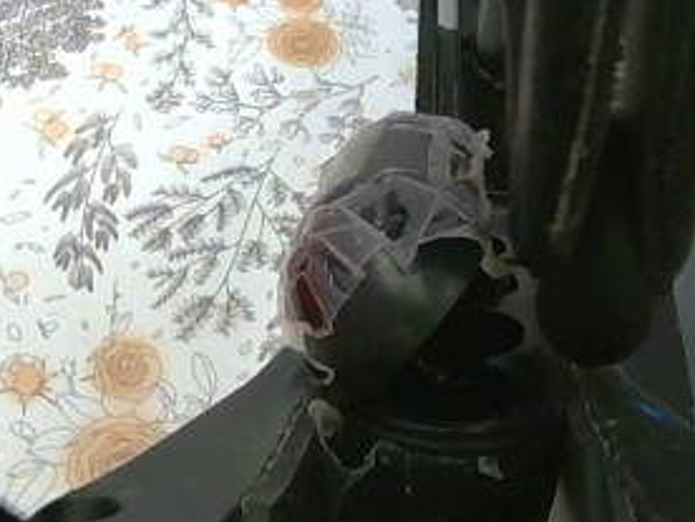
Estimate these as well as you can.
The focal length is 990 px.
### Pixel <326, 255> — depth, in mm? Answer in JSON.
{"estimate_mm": 98}

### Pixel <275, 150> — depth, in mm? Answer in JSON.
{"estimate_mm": 498}

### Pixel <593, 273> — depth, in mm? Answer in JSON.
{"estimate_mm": 97}

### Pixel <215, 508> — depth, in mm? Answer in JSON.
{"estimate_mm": 75}

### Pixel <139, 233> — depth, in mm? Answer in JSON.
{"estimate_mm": 458}

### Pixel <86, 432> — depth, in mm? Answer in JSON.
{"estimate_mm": 398}

